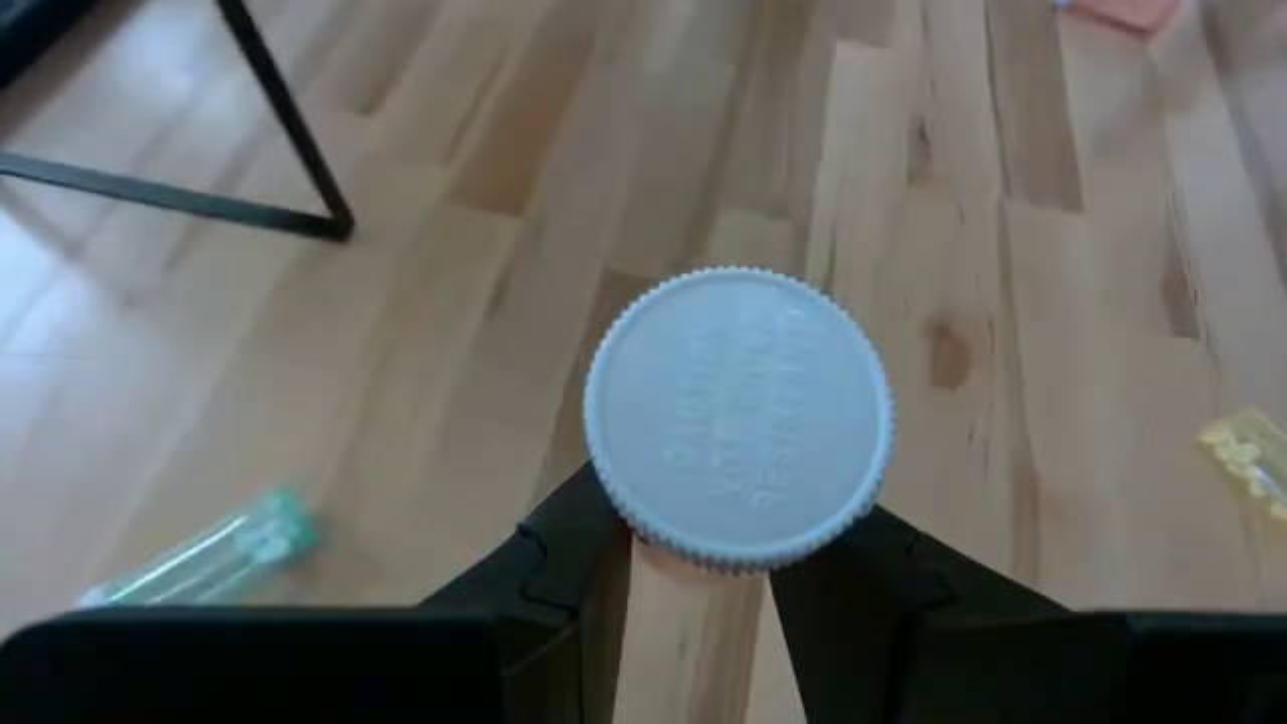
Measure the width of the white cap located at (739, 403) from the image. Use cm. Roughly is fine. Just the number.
3
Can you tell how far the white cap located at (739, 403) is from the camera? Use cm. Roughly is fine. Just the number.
7
